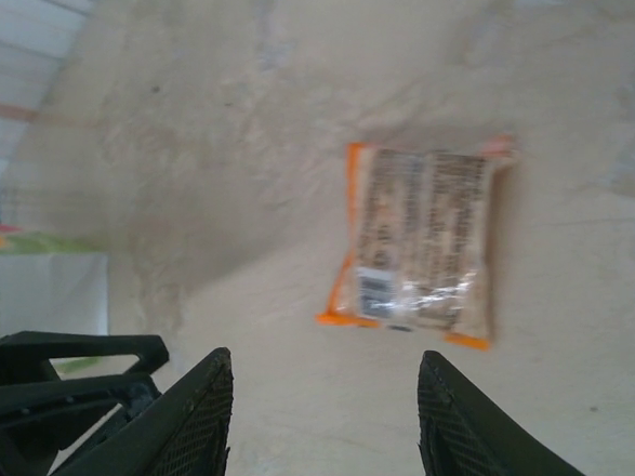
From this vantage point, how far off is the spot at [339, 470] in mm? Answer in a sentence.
The z-distance from the camera to the spot at [339, 470] is 238 millimetres.

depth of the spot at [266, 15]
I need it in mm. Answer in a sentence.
The camera depth at the spot at [266, 15] is 270 millimetres.

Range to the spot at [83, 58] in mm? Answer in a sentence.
The camera sees the spot at [83, 58] at a depth of 488 millimetres.

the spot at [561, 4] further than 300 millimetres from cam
no

